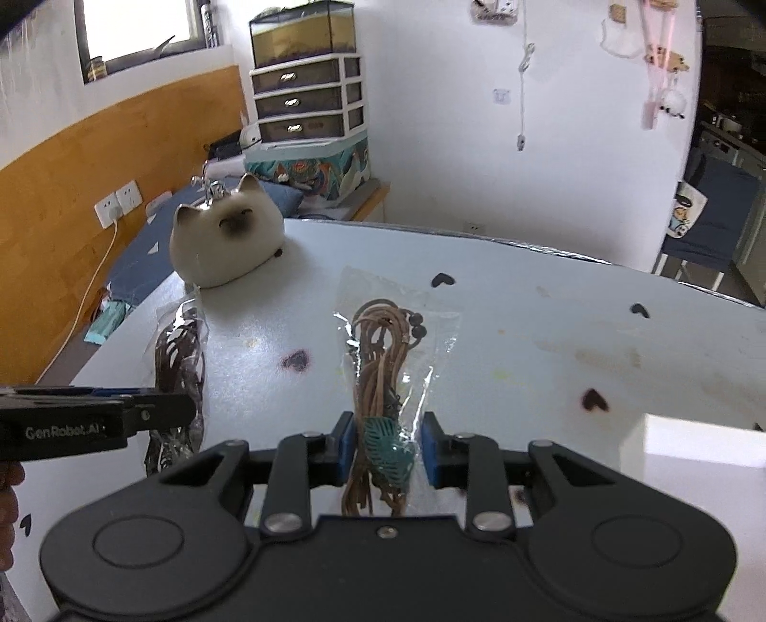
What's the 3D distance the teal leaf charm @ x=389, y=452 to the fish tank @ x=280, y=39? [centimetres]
~127.2 centimetres.
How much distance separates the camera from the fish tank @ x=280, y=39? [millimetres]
~826 millimetres.
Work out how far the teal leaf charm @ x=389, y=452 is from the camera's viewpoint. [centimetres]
~12.8 centimetres.
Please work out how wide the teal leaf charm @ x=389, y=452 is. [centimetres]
~1.6 centimetres.
